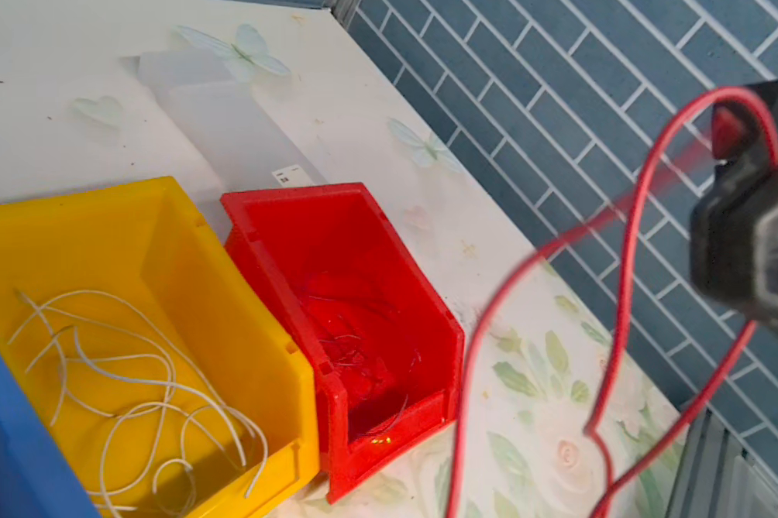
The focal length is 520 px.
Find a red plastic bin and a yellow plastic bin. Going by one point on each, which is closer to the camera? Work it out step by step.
Red plastic bin: at (315, 248), depth ≈ 40.9 cm
Yellow plastic bin: at (129, 241), depth ≈ 30.3 cm
Comparison: 30.3 < 40.9
Closer: yellow plastic bin
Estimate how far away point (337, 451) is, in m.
0.28
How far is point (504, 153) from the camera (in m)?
0.70
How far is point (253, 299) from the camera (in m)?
0.28
